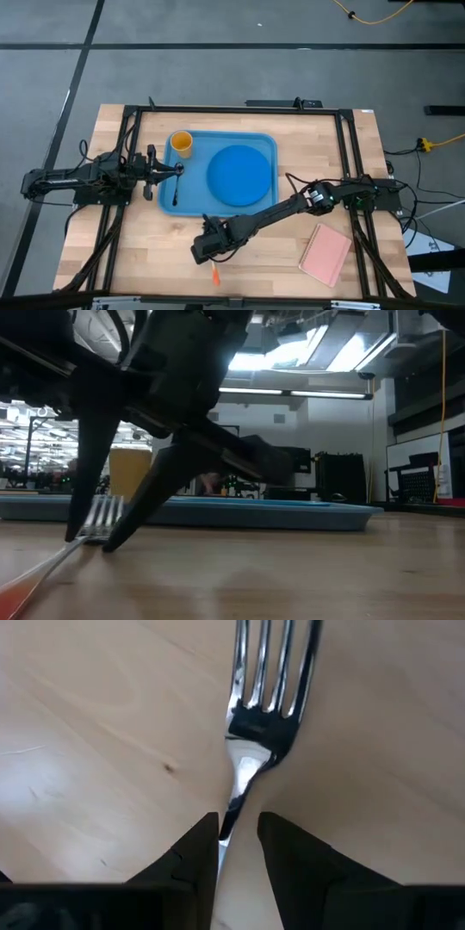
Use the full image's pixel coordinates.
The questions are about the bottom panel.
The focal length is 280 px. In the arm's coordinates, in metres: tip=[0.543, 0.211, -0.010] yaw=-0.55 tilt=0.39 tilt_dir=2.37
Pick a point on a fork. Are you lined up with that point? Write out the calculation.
Fork: at (264, 725)
Spot straight below the gripper: (247, 823)
Error right in the image ≈ 0.008 m
Error up in the image ≈ 0.039 m
Image right, in the arm's axes = (cos(yaw), sin(yaw)) = (cos(-0.55), sin(-0.55)) = (0.853, -0.523)
Image up, in the arm's axes = (-sin(yaw), cos(yaw)) = (0.523, 0.853)
Move = error right × image right + error up × image up = 0.008 × (0.853, -0.523) + 0.039 × (0.523, 0.853) = (0.027, 0.029) m
Goal = tip + move = (0.543, 0.211) + (0.027, 0.029) = (0.570, 0.240) m
Distance to move = √(0.027² + 0.029²) = 0.040 m
Lined up (within 0.02 m)? 0.040 ≥ 0.02, so no
